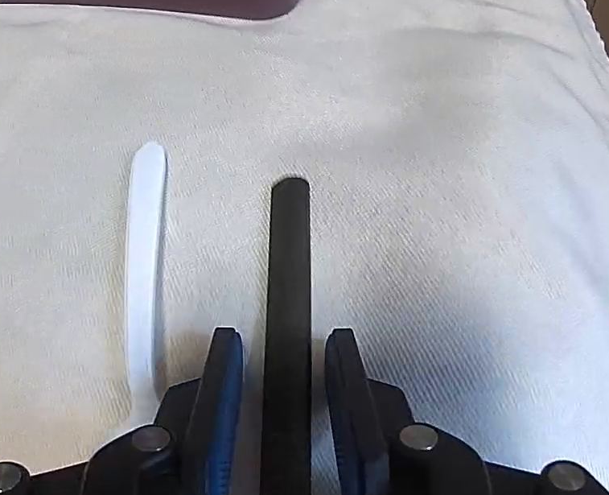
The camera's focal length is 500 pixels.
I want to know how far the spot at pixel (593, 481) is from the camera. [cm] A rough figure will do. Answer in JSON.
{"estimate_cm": 7}
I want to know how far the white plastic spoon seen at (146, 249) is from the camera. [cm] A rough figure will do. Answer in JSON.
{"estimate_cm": 14}
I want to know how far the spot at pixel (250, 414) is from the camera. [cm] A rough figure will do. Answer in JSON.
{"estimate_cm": 12}
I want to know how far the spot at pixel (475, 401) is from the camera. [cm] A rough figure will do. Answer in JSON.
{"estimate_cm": 12}
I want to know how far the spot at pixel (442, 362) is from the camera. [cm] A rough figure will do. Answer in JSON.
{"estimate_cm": 12}
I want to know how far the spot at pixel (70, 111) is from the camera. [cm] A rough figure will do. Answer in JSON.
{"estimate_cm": 17}
